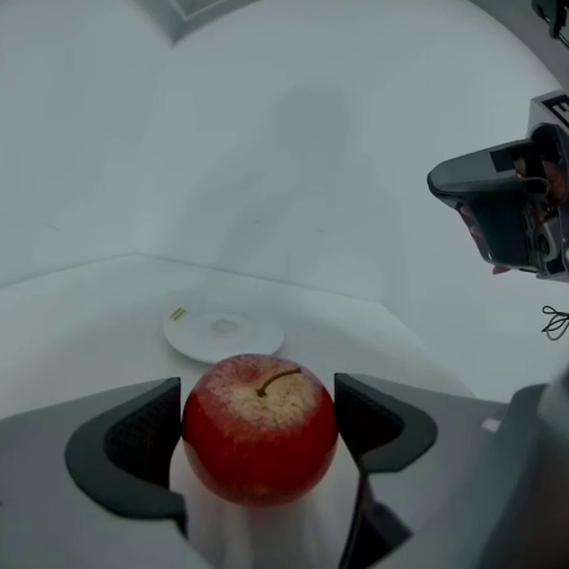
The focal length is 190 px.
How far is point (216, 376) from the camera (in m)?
0.091
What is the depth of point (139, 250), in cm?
55.1
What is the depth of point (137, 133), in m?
0.419
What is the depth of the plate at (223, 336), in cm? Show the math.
Actual span: about 15.5 cm
Edges: (164, 333), (282, 344)
Span in pixels = sqrt((282 - 164)^2 + (344 - 333)^2) = 119 px
Depth = focal length * actual span / span in pixels = 190 * 15.5 / 119 = 24.7 cm
